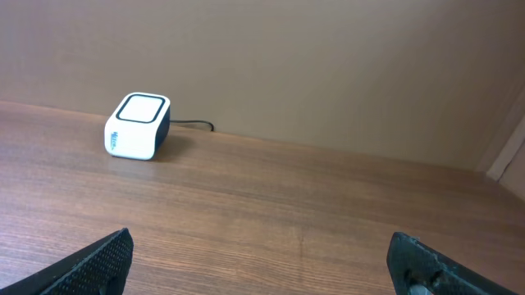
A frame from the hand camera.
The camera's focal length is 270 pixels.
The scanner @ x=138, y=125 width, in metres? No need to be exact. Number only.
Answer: 0.11
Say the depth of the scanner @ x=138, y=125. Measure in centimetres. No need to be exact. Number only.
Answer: 46
